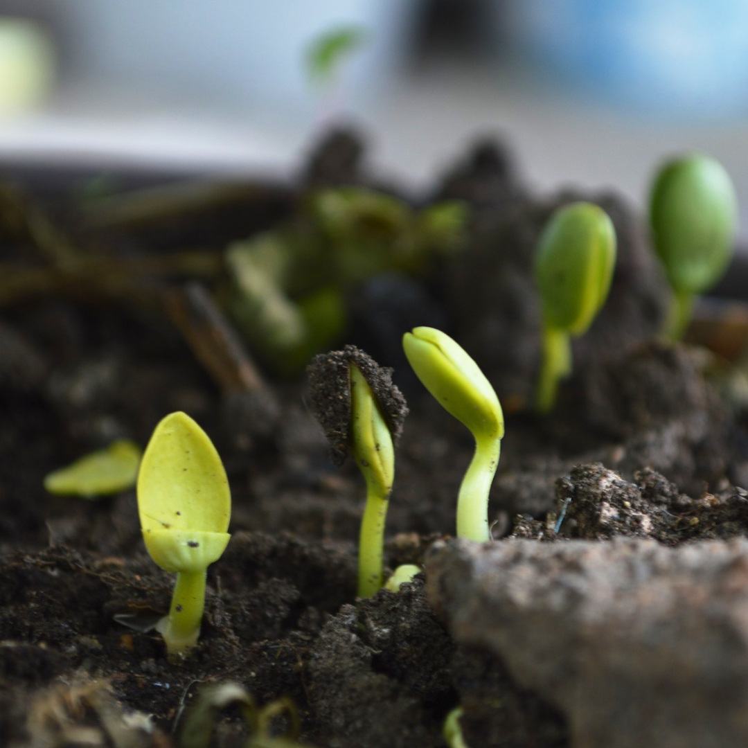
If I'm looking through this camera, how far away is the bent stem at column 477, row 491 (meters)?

Estimated at 0.186m.

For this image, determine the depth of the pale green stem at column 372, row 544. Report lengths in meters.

0.193m from the camera.

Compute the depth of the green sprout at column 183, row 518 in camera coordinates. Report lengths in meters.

Looks like 0.179m.

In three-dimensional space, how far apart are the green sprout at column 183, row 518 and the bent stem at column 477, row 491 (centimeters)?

About 4.1cm apart.

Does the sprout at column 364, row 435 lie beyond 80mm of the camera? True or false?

True

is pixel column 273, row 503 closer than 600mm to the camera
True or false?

True

